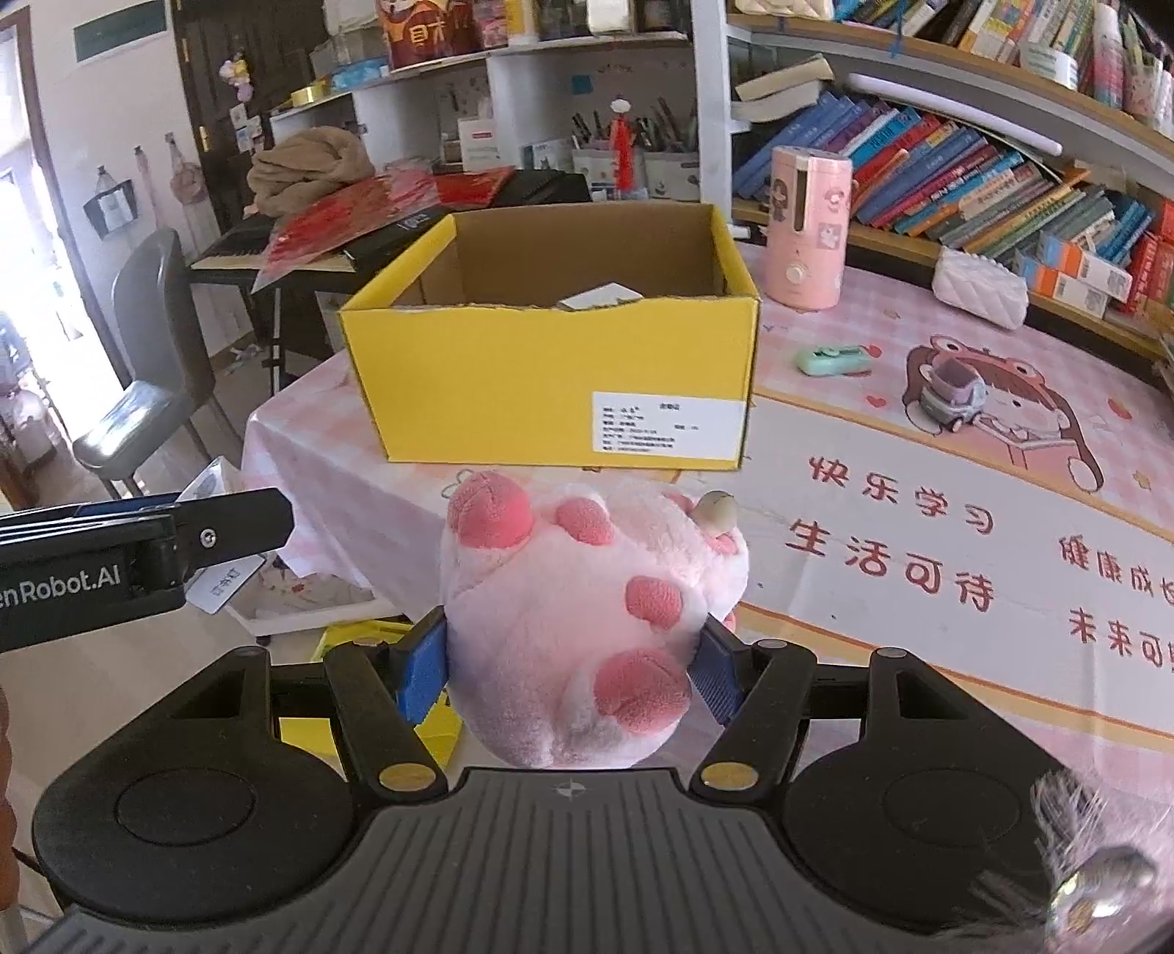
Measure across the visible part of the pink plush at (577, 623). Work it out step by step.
True span ≈ 5.7 cm
Edge pixels: (446, 615), (698, 632)
Span in the image = √((698 - 446)² + (632 - 615)²) = 253 px
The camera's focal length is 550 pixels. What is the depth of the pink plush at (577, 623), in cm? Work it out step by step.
Distance = focal length × true span / span in the image = 550 × 5.7 / 253 = 12.4 cm
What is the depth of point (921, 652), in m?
0.226
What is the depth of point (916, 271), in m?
0.574
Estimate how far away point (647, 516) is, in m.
0.131
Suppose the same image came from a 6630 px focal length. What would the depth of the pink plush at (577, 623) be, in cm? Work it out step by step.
Distance = focal length × true span / span in the image = 6630 × 5.7 / 253 = 149.4 cm
